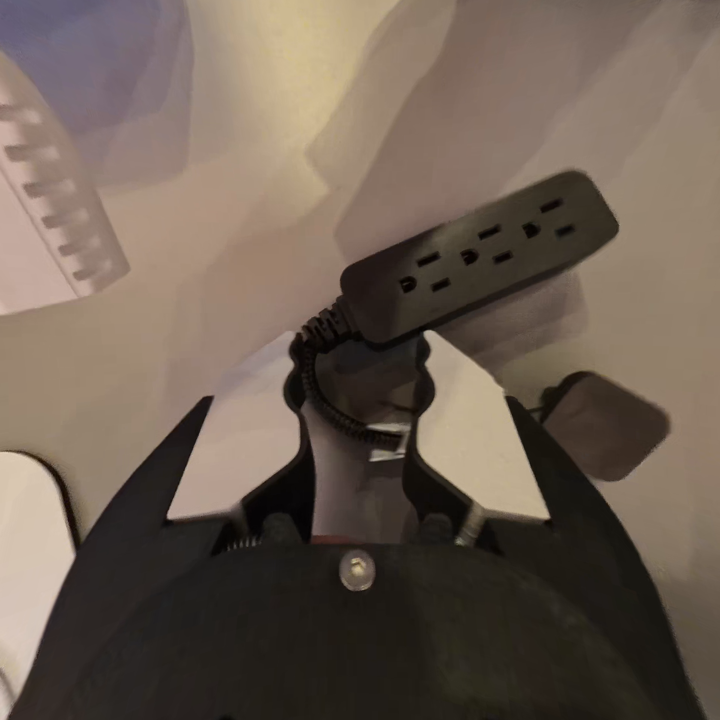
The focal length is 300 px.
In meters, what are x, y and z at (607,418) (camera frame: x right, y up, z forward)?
(0.113, -0.027, 0.138)

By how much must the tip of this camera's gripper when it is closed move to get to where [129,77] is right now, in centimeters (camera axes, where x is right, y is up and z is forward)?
(-12.2, 13.8, 1.7)

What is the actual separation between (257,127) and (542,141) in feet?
0.489

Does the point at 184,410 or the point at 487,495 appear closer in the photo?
the point at 487,495

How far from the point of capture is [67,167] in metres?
0.064

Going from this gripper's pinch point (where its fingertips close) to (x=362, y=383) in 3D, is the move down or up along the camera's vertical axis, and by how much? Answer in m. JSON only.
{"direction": "down", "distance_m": 0.023}

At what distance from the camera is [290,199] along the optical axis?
0.157 meters

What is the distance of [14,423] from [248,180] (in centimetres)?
17.0

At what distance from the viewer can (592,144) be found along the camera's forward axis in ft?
0.517

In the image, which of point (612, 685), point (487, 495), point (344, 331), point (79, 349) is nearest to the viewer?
point (612, 685)

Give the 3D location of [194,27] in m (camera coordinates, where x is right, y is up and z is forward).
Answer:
(-0.088, 0.177, 0.161)

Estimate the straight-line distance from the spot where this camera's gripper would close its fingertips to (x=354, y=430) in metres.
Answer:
0.045

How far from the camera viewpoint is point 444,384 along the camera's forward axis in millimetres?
94

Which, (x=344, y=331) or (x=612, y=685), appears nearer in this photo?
(x=612, y=685)

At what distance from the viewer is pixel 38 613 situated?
0.144 m

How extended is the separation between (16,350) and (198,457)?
0.161m

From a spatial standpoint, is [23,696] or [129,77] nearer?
[23,696]

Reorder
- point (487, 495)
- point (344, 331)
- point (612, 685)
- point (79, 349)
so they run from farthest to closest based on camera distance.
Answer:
1. point (79, 349)
2. point (344, 331)
3. point (487, 495)
4. point (612, 685)

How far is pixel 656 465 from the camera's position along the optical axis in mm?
150

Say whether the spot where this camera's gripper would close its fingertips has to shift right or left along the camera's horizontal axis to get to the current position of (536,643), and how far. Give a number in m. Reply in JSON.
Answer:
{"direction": "right", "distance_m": 0.024}

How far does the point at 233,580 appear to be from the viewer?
0.156ft

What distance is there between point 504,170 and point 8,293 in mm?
195

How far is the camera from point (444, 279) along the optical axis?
0.406 ft

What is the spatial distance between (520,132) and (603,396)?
0.140m

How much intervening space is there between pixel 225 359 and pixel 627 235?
216mm

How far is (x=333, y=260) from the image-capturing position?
0.155 m

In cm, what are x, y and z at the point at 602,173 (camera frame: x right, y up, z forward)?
(12.6, 9.7, 15.7)
